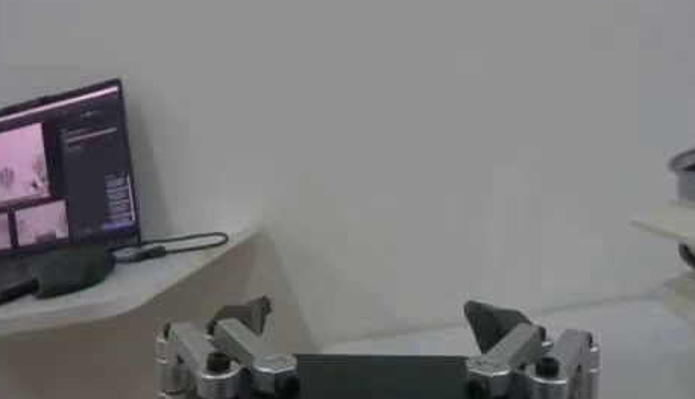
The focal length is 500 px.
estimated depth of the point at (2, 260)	816 millimeters
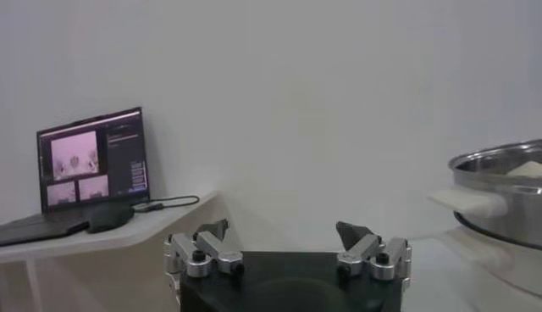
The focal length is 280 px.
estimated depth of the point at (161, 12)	756 millimeters
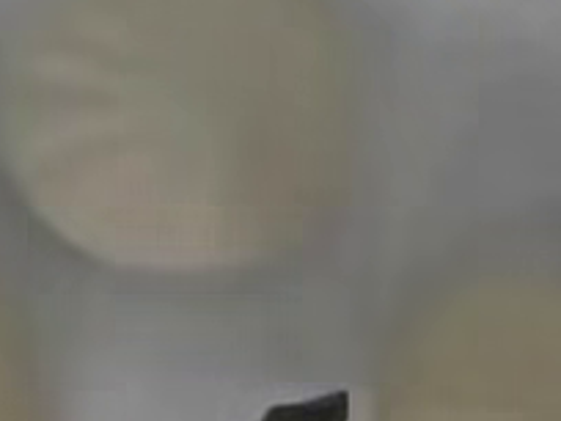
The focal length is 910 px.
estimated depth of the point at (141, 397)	238 millimeters
